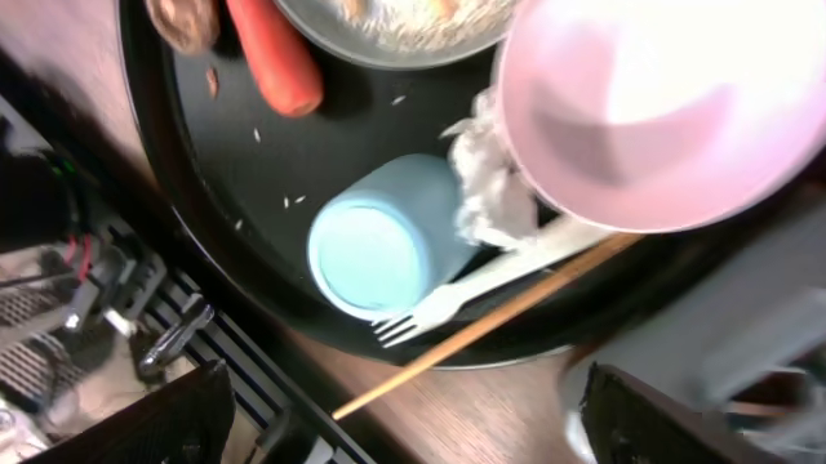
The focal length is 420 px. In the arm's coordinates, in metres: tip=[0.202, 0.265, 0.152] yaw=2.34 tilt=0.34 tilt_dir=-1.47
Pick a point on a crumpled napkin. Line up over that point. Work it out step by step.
Crumpled napkin: at (497, 193)
Spot straight below the gripper: (474, 251)
Gap right in the image ≈ 0.011 m
Gap up in the image ≈ 0.030 m
Image right, in the arm's axes = (cos(yaw), sin(yaw)) = (cos(2.34), sin(2.34)) = (-0.696, 0.718)
Image up, in the arm's axes = (-sin(yaw), cos(yaw)) = (-0.718, -0.696)
Move = gap right × image right + gap up × image up = 0.011 × (-0.696, 0.718) + 0.030 × (-0.718, -0.696) = (-0.029, -0.013) m
New position = tip + move = (0.202, 0.265) + (-0.029, -0.013) = (0.173, 0.252) m
Length of the move = √((-0.029)² + (-0.013)²) = 0.032 m
Lined up already (within 0.02 m)? 0.032 ≥ 0.02, so no
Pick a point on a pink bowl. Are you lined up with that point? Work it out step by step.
Pink bowl: at (658, 110)
Spot straight below the gripper: (474, 251)
Gap right in the image ≈ 0.081 m
Gap up in the image ≈ 0.068 m
Image right, in the arm's axes = (cos(yaw), sin(yaw)) = (cos(2.34), sin(2.34)) = (-0.696, 0.718)
Image up, in the arm's axes = (-sin(yaw), cos(yaw)) = (-0.718, -0.696)
Move = gap right × image right + gap up × image up = 0.081 × (-0.696, 0.718) + 0.068 × (-0.718, -0.696) = (-0.105, 0.011) m
New position = tip + move = (0.202, 0.265) + (-0.105, 0.011) = (0.097, 0.276) m
Length of the move = √((-0.105)² + 0.011²) = 0.106 m
Lined up (within 0.02 m)? 0.106 ≥ 0.02, so no
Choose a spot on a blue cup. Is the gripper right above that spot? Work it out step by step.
Blue cup: at (374, 251)
Spot straight below the gripper: (474, 251)
Gap right in the image ≈ -0.034 m
Gap up in the image ≈ 0.009 m
Image right, in the arm's axes = (cos(yaw), sin(yaw)) = (cos(2.34), sin(2.34)) = (-0.696, 0.718)
Image up, in the arm's axes = (-sin(yaw), cos(yaw)) = (-0.718, -0.696)
Move = gap right × image right + gap up × image up = -0.034 × (-0.696, 0.718) + 0.009 × (-0.718, -0.696) = (0.017, -0.031) m
New position = tip + move = (0.202, 0.265) + (0.017, -0.031) = (0.219, 0.234) m
Length of the move = √(0.017² + (-0.031)²) = 0.035 m
Lined up (within 0.02 m)? 0.035 ≥ 0.02, so no
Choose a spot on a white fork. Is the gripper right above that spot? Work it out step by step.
White fork: at (509, 267)
Spot straight below the gripper: (474, 251)
Gap right in the image ≈ 0.017 m
Gap up in the image ≈ -0.015 m
Image right, in the arm's axes = (cos(yaw), sin(yaw)) = (cos(2.34), sin(2.34)) = (-0.696, 0.718)
Image up, in the arm's axes = (-sin(yaw), cos(yaw)) = (-0.718, -0.696)
Move = gap right × image right + gap up × image up = 0.017 × (-0.696, 0.718) + (-0.015) × (-0.718, -0.696) = (-0.001, 0.023) m
New position = tip + move = (0.202, 0.265) + (-0.001, 0.023) = (0.201, 0.288) m
Length of the move = √((-0.001)² + 0.023²) = 0.023 m
Lined up (within 0.02 m)? 0.023 ≥ 0.02, so no
